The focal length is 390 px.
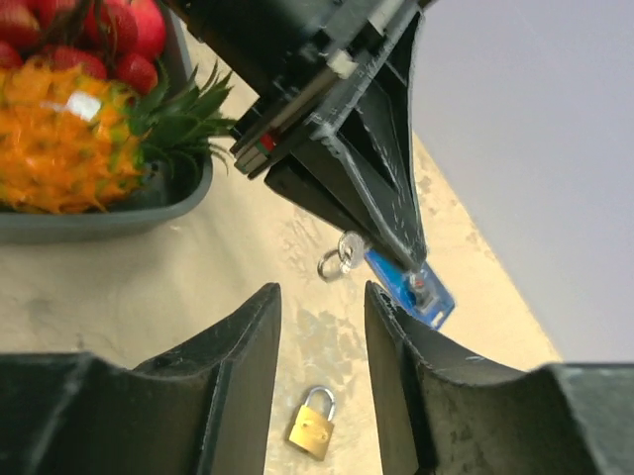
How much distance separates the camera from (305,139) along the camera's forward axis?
0.141 metres

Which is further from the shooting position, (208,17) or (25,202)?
(25,202)

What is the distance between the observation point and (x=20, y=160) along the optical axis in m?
0.216

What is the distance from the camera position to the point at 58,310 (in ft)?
0.879

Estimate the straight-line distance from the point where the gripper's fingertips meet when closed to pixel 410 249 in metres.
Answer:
0.051

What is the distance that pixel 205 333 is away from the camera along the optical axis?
94mm

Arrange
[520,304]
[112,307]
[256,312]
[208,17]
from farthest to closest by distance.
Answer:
1. [520,304]
2. [112,307]
3. [208,17]
4. [256,312]

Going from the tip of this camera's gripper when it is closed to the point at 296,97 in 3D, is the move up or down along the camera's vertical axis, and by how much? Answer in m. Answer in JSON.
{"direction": "up", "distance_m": 0.069}

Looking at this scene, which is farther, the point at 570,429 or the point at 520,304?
the point at 520,304

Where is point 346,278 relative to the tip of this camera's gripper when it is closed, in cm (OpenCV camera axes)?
(2.6, 2.2, 29.5)

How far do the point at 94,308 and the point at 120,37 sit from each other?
8.51 inches

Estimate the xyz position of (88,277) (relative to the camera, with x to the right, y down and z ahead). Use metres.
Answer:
(-0.176, 0.025, 0.288)

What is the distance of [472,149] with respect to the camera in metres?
0.666

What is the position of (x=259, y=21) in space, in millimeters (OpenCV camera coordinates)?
(-24, -82, 142)

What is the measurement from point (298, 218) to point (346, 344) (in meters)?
0.149

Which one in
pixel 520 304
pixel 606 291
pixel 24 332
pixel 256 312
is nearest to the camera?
pixel 256 312

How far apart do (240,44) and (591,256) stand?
0.629 m

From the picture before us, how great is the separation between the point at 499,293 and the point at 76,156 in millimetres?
603

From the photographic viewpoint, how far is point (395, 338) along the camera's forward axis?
3.63 inches

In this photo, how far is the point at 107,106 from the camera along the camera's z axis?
0.246 metres

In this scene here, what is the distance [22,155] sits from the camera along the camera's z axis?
8.49 inches

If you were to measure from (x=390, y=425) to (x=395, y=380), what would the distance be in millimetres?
16

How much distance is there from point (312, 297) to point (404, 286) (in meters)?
0.137

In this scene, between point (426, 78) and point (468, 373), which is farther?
point (426, 78)

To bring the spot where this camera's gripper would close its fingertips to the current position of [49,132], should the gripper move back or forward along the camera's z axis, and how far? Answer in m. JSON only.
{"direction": "forward", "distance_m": 0.070}

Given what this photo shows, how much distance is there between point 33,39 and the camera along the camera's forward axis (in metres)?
0.279

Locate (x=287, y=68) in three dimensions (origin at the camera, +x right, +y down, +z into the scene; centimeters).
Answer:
(-1.3, -6.4, 14.1)
